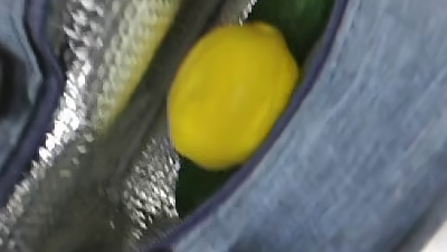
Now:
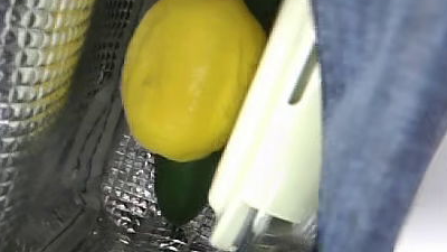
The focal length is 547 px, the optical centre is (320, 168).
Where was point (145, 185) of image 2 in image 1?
[162, 186]
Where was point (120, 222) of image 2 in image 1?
[135, 217]
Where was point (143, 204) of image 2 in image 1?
[157, 203]
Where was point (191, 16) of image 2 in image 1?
[238, 47]
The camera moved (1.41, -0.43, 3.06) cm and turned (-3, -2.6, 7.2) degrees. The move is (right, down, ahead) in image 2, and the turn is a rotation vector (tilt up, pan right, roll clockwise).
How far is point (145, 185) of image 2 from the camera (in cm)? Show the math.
In image 1: (162, 186)
Lens distortion: small
Corrected for the turn = (162, 186) rotated by (3, 2.6, -7.2) degrees = (190, 175)
Shift in x = 190 - 145 = 45 px
Pixels from centre = 190 - 320 = -130 px
Depth = (focal length · move right - pixels from centre · move ahead) / shift = (547 · 1.41 - (-130) · 3.06) / 45 = (771.27 - (-397.8)) / 45 = 1169.07 / 45 = 26.0 cm
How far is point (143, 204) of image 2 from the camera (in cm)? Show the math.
In image 1: (157, 203)
Lens distortion: small
Corrected for the turn = (157, 203) rotated by (3, 2.6, -7.2) degrees = (188, 192)
Shift in x = 188 - 143 = 45 px
Pixels from centre = 188 - 320 = -132 px
Depth = (focal length · move right - pixels from centre · move ahead) / shift = (547 · 1.41 - (-132) · 3.06) / 45 = (771.27 - (-403.92)) / 45 = 1175.19 / 45 = 26.1 cm
